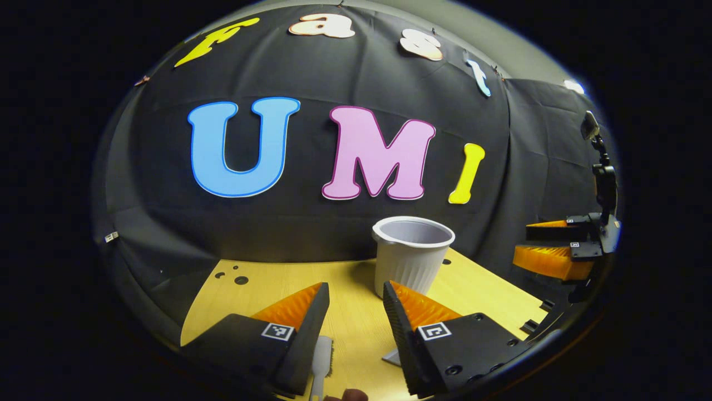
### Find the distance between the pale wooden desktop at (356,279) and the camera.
It's roughly 51.5cm from the lens.

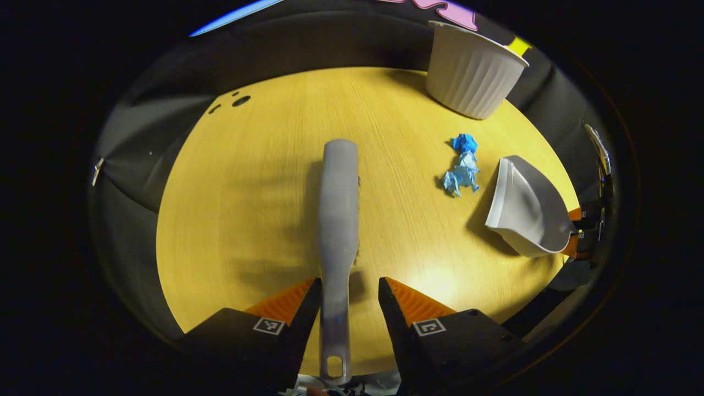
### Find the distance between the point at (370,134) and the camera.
It's roughly 22.3cm from the lens.

